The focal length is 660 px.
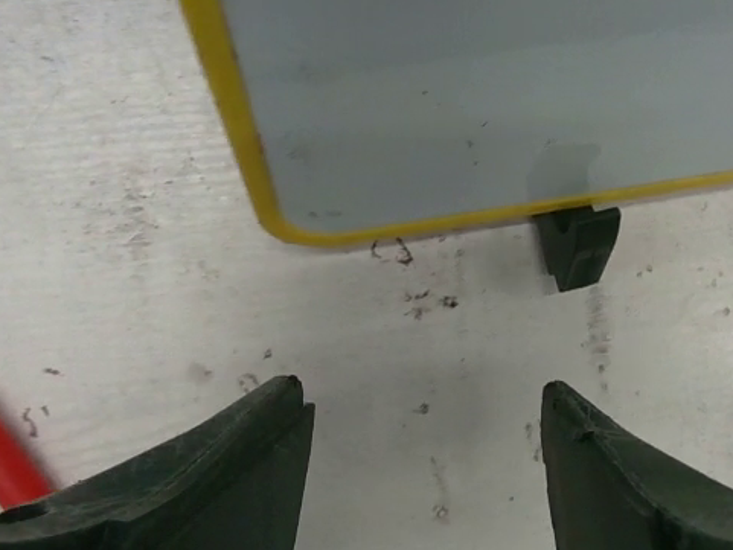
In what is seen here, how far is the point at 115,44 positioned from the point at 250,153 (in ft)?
0.27

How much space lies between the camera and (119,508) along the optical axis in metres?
0.08

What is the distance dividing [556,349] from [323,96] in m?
0.12

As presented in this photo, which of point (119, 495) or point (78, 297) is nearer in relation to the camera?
point (119, 495)

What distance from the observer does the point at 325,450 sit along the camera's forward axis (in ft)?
0.67

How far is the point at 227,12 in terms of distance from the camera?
10.2 cm

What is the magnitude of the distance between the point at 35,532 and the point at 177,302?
0.14 metres

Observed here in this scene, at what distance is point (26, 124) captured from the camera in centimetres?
19.1

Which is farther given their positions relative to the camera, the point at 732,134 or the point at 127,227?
the point at 127,227

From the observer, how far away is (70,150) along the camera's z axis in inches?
7.57

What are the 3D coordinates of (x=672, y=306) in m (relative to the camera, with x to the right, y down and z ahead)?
(0.102, 0.010, 0.209)

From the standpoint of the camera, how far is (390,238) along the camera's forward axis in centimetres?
20.0

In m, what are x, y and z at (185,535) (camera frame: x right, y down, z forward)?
(-0.022, 0.032, 0.082)

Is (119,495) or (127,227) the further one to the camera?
(127,227)

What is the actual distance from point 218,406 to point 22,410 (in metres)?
0.05

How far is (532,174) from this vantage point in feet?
0.53

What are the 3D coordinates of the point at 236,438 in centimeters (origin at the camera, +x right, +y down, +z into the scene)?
(-2.0, 2.6, 10.5)

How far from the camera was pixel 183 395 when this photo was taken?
0.20m

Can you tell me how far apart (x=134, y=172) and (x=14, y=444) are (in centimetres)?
8.4

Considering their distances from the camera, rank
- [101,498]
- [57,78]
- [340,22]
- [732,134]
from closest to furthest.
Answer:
[101,498]
[340,22]
[732,134]
[57,78]

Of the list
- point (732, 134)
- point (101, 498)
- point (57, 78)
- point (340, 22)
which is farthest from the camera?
point (57, 78)

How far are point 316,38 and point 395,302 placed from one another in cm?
10.4

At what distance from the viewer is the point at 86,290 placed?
19.5cm
